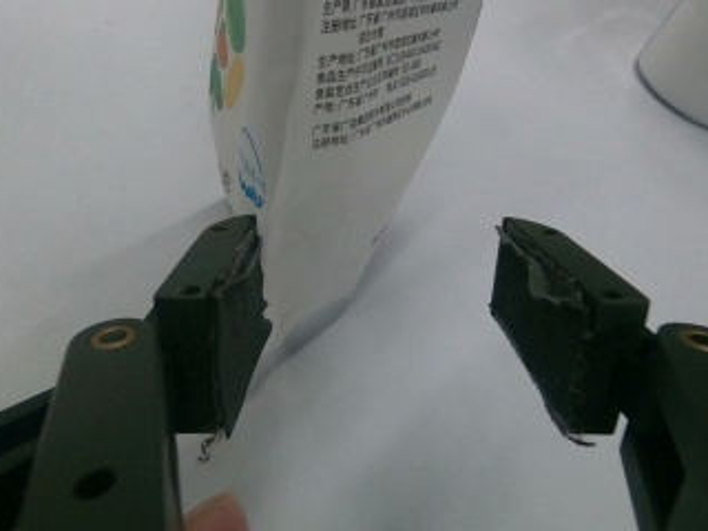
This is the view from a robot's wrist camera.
<question>In the actual world, the point at <206, 175> is how far from the point at <257, 498>, in mm? Answer in a sentence.</question>
<answer>From the point at <206, 175> to the point at <257, 498> it is 103 mm.</answer>
<question>Depth of the point at <563, 155> from the viewer, in mm? Answer in a sentence.</question>
<answer>From where the picture was taken, the point at <563, 155> is about 213 mm away.</answer>
<question>depth of the point at <147, 370>
Measure in mm. Answer in a sentence.</question>
<answer>From the viewpoint of this photo, the point at <147, 370> is 66 mm away.</answer>
<question>Which of the two, the point at <32, 87> or the point at <140, 304>, is further from the camera? Answer in a sentence.</question>
<answer>Out of the point at <32, 87> and the point at <140, 304>, the one further from the camera is the point at <32, 87>.</answer>
